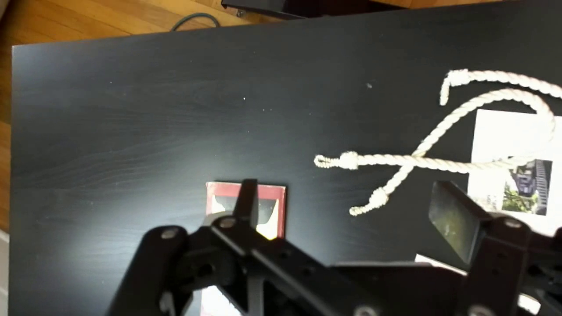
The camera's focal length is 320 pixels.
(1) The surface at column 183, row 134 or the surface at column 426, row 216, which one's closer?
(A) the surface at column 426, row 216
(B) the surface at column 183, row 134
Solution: A
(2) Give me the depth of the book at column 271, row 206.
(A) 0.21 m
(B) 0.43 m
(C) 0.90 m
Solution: B
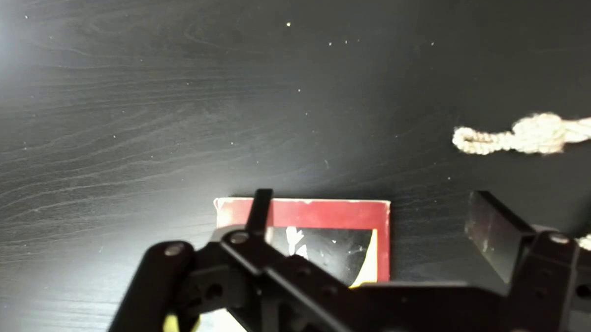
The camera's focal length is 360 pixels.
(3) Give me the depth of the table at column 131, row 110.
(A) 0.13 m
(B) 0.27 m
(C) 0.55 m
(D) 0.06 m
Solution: B
